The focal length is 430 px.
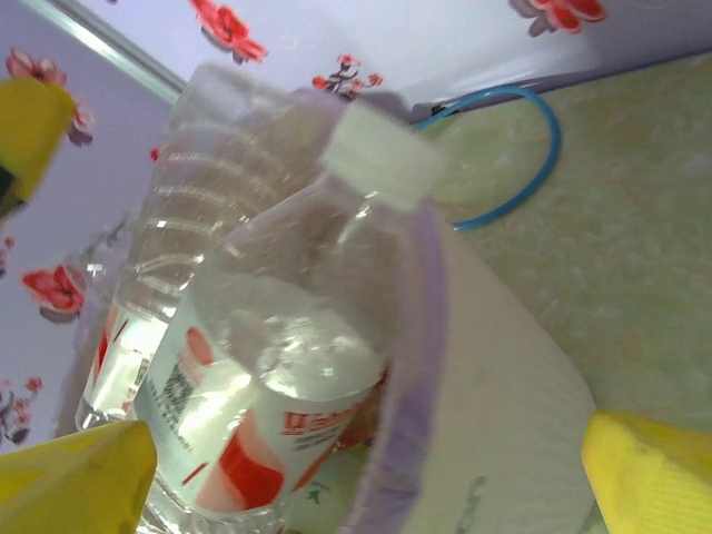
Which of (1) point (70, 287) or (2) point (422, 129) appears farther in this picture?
(1) point (70, 287)

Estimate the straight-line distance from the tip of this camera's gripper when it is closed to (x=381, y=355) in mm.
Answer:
33

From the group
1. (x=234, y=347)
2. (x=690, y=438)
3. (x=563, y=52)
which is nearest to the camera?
(x=690, y=438)

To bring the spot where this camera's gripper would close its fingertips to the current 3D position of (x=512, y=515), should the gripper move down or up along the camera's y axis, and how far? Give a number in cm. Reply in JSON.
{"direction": "down", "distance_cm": 7.3}

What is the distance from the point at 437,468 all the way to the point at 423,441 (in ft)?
0.064

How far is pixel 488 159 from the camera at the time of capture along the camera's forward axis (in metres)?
0.513

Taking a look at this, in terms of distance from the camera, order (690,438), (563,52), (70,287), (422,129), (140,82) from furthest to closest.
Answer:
(140,82) → (70,287) → (422,129) → (563,52) → (690,438)

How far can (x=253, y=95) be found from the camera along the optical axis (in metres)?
0.171

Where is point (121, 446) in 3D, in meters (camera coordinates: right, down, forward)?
(-0.046, 0.035, 0.083)

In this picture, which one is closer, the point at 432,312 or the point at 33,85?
the point at 432,312

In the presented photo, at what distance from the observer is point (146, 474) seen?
0.092m

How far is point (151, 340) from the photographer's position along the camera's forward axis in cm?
17.4

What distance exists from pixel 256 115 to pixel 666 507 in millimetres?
164

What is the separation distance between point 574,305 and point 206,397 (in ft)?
1.163

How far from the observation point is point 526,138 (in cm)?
48.9

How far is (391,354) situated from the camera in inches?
4.85

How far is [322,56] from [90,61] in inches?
15.01

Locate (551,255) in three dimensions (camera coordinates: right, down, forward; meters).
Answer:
(0.186, -0.012, 0.418)

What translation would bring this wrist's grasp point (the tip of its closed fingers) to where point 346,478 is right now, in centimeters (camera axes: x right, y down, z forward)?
(-0.7, 5.0, 8.3)

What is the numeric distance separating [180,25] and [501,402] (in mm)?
671

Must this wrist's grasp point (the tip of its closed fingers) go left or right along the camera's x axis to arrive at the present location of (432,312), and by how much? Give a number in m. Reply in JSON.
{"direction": "right", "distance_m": 0.020}

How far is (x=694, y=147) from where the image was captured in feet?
1.217

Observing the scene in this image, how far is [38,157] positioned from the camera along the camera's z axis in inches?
6.34

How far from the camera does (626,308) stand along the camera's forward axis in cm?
35.7

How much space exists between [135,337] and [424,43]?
481 mm

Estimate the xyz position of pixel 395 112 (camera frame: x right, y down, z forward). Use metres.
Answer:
(0.055, -0.233, 0.651)

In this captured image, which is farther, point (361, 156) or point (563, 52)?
point (563, 52)
